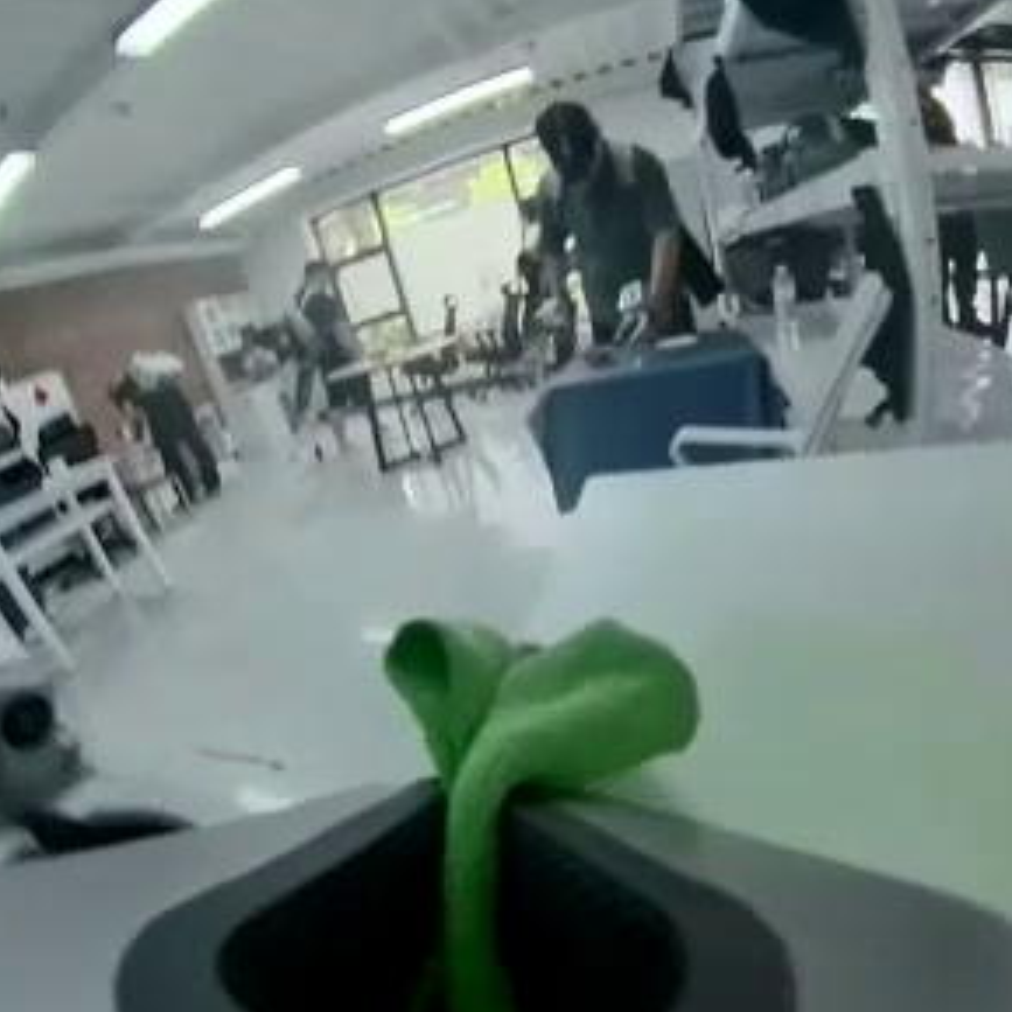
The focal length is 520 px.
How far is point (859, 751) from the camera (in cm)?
17.7
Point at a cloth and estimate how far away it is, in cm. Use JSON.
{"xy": [607, 414], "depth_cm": 151.6}
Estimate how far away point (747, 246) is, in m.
2.073
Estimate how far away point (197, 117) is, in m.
2.903
